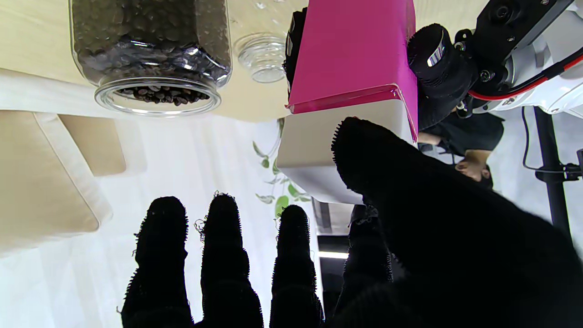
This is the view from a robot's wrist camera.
The depth at point (93,33) is 0.163 meters.
The depth at point (410,153) is 0.068 meters.
The Euclidean distance from point (410,153) to point (308,203) measures 1.196 meters.
The distance separating point (181,48) and point (104,16) is roughly 0.050 meters.
A straight line from point (50,58) to point (49,314) would be 0.382 meters long.
